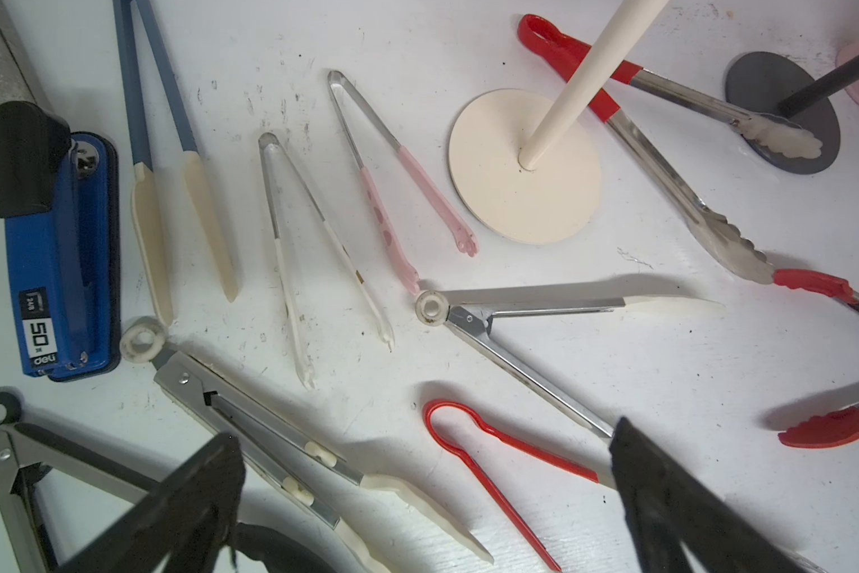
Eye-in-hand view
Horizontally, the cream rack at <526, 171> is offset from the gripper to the right.
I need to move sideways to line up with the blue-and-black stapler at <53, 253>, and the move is 20.9 centimeters to the left.
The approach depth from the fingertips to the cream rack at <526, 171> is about 25.2 centimeters.
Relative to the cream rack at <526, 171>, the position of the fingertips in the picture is lower.
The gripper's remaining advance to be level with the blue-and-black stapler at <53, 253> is 12.1 centimeters.
